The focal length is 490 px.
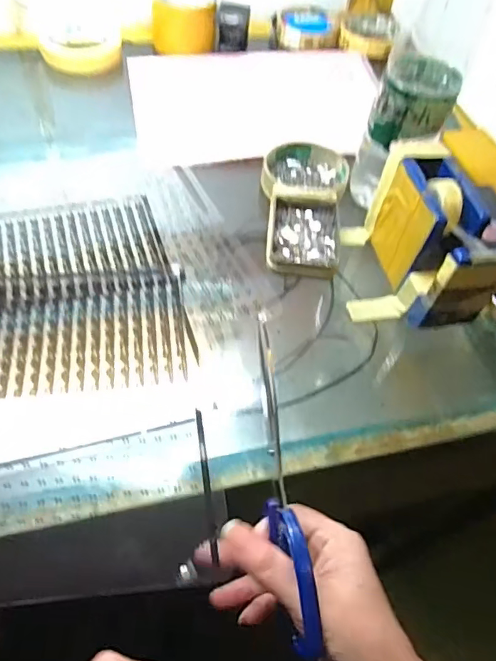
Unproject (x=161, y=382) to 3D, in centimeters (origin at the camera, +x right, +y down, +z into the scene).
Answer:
(-6.1, 3.8, 33.7)

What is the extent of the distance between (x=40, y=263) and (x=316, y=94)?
40.5 centimetres

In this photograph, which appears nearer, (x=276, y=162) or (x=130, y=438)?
(x=130, y=438)

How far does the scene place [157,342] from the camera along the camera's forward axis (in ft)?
1.174

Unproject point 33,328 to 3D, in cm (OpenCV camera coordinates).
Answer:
(-15.8, 0.0, 35.1)

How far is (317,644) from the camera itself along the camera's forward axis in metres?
0.232

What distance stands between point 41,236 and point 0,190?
389mm

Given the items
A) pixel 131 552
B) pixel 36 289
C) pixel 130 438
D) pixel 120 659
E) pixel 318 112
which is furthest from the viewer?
pixel 318 112

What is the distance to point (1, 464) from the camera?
28.7 cm

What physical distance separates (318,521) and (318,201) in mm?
284

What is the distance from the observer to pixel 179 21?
0.610 metres

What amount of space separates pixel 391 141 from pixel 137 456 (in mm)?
323

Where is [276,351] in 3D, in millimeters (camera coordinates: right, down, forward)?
(31, 27, 564)

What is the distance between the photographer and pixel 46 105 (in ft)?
2.215

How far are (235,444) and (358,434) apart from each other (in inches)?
3.40

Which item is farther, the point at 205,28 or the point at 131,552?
the point at 205,28

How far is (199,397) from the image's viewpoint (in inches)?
13.10

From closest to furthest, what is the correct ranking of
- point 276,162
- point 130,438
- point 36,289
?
1. point 130,438
2. point 36,289
3. point 276,162

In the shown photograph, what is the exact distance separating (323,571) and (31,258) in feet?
1.044

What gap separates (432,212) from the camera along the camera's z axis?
36.3 centimetres

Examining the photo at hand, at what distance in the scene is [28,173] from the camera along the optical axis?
28.81 inches

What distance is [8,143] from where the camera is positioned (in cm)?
69.2

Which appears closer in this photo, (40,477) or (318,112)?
(40,477)
